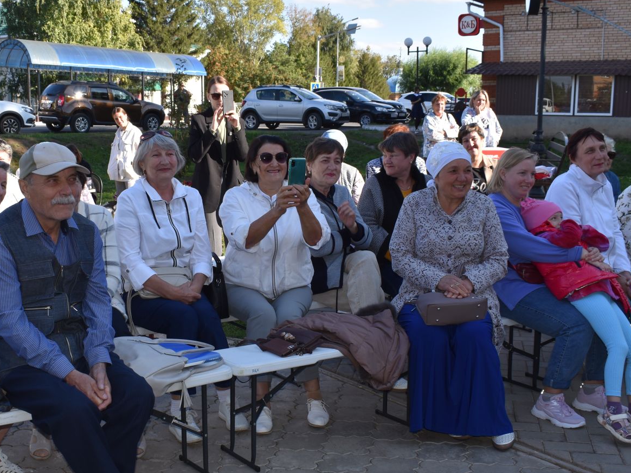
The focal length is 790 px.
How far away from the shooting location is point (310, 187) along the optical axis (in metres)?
5.15

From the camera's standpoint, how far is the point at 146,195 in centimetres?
463

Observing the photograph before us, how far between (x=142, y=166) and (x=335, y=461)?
6.67 ft

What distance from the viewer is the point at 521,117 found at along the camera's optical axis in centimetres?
2573

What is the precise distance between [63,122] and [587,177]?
61.7 ft

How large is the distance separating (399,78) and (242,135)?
58.7 meters

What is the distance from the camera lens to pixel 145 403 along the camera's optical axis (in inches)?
129

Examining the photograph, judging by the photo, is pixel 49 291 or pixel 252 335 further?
pixel 252 335

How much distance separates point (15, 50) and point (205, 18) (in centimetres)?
3216

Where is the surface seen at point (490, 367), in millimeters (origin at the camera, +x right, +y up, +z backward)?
(927, -699, -4288)

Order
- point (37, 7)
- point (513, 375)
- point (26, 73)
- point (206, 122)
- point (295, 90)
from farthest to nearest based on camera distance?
point (37, 7)
point (26, 73)
point (295, 90)
point (206, 122)
point (513, 375)

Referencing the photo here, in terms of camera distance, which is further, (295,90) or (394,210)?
(295,90)

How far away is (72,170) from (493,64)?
24198 millimetres

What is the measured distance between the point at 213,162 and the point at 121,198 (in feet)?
10.5

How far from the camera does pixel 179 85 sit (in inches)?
1247

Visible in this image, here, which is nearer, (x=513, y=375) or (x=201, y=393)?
(x=201, y=393)

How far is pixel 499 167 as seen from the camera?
518 centimetres

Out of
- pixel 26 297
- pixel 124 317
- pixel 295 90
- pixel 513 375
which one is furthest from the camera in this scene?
pixel 295 90

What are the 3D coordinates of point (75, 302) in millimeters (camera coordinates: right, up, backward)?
(-1085, -298, -3494)

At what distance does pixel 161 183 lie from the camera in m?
4.65

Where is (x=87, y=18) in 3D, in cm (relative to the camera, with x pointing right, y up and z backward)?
(-1225, 1170, -4208)

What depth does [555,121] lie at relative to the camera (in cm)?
2547

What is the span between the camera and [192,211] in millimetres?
4739
